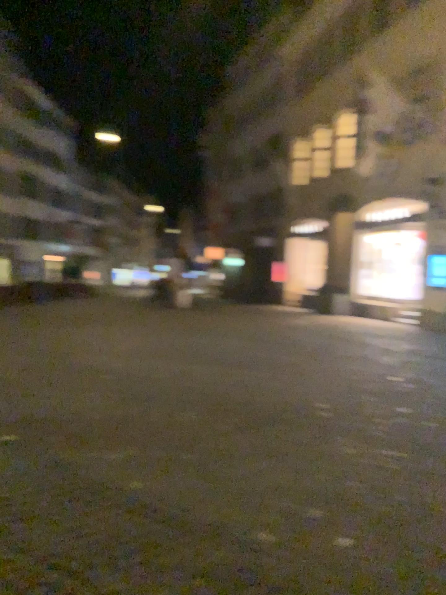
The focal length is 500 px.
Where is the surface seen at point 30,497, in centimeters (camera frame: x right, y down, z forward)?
(-124, 134, 326)

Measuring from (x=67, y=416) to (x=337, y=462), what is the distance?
254 centimetres

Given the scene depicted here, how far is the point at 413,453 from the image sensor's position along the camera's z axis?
4.07m

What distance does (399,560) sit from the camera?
264cm

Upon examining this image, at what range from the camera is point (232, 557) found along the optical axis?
2617mm

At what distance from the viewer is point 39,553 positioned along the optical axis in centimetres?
264

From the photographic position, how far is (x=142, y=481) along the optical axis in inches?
137

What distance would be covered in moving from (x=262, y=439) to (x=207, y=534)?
157 centimetres

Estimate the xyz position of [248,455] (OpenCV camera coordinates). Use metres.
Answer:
(0.21, 1.30, 3.97)

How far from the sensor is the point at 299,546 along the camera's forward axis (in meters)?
2.74

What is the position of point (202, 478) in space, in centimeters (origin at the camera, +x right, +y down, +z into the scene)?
(-14, 132, 354)

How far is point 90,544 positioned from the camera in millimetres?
2721

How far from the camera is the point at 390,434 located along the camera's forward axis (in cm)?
449

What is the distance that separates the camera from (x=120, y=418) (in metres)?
4.77
